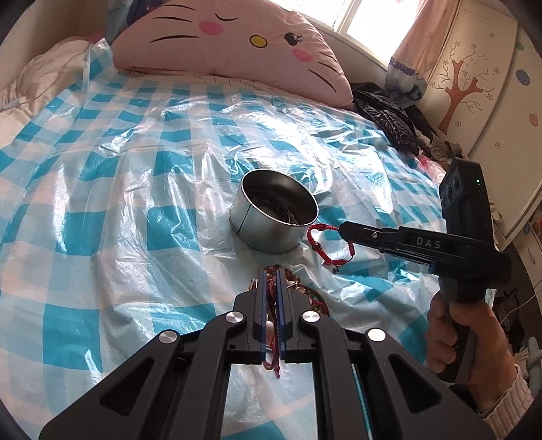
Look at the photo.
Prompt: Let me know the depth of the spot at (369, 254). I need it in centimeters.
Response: 27.7 cm

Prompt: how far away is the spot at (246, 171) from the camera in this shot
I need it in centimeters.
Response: 32.3 cm

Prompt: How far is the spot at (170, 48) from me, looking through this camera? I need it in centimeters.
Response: 51.4 cm

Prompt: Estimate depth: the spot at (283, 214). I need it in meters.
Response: 0.286 m

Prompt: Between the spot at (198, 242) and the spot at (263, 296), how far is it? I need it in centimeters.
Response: 13.1 cm

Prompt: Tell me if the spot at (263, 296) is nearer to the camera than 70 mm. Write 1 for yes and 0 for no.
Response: 0

